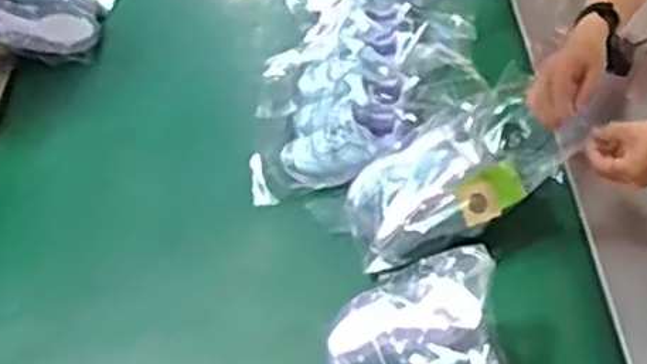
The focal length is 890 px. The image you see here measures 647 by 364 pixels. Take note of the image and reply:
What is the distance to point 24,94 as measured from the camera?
1466mm

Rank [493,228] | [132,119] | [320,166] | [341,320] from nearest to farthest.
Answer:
1. [341,320]
2. [493,228]
3. [320,166]
4. [132,119]

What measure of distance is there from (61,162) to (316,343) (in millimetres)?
546

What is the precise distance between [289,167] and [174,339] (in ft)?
0.868

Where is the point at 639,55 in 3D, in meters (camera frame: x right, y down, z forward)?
(0.440, -0.177, 1.209)

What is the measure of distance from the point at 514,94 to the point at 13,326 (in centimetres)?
68.3

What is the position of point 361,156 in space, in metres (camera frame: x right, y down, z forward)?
(0.050, -0.033, 1.156)

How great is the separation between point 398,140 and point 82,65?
61.4 centimetres

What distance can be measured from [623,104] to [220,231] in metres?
0.575

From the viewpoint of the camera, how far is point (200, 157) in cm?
128.2

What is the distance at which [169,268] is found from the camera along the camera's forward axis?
3.788 feet

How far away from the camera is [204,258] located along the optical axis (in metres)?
1.150

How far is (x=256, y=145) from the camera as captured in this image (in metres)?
1.252

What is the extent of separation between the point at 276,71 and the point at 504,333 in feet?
1.955

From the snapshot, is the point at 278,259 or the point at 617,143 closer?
the point at 617,143

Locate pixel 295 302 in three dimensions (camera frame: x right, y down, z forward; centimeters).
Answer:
(-3.2, 14.0, 104.8)

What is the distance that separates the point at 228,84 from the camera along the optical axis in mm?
1387

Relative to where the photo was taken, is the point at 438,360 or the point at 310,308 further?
the point at 310,308

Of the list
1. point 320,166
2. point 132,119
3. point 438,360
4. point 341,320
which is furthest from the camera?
point 132,119

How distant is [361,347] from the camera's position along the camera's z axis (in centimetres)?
92.2

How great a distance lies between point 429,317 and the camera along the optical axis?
890mm

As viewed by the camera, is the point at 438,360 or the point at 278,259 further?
the point at 278,259

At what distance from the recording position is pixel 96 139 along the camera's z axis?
1.365 meters
